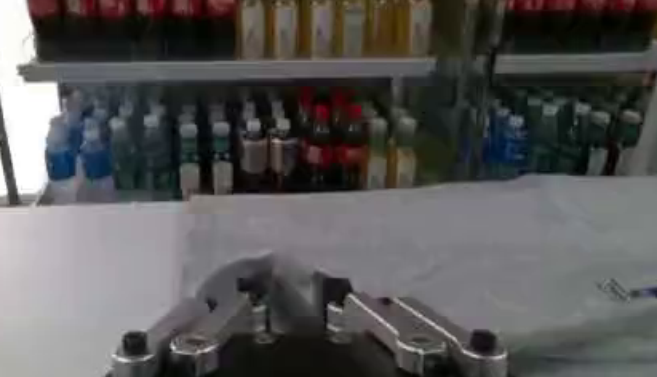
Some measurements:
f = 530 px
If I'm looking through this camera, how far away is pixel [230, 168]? 118.9 centimetres.
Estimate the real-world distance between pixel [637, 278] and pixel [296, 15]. 88.4 centimetres.
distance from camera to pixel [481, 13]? 105.8 centimetres.
